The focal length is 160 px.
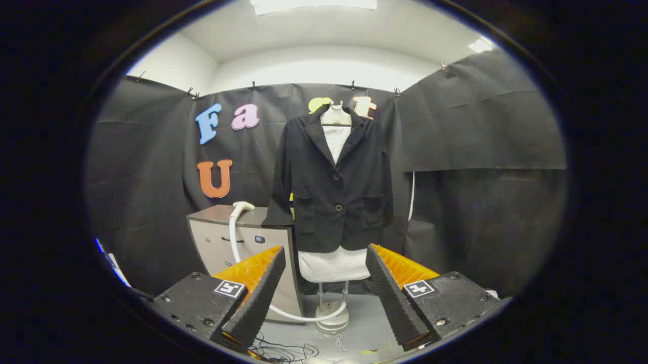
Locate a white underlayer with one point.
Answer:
(334,263)

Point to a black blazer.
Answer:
(331, 187)

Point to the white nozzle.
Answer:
[242,206]

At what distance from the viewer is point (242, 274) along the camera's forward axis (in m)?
0.08

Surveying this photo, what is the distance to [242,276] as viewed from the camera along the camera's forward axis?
82mm

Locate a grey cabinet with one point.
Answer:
(223, 242)
